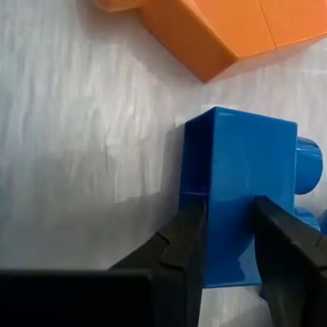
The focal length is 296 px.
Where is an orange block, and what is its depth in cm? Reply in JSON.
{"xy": [240, 32], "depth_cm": 10.7}
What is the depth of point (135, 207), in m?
0.119
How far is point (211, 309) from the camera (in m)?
0.129
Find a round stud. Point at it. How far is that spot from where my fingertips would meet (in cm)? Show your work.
Where the fingertips would meet: pixel (231, 213), depth ≈ 10.9 cm
Round stud: pixel (310, 163), depth ≈ 12.4 cm
Ahead = object depth − fingertip depth = 12.4 − 10.9 = 1.5 cm
Right of the fingertips ≈ 3.5 cm
Down from the fingertips ≈ -1.8 cm
Straight-line distance = √(ahead² + right² + down²) = √(1.5² + 3.5² + (-1.8)²) = 4.2 cm
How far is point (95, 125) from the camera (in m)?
0.114
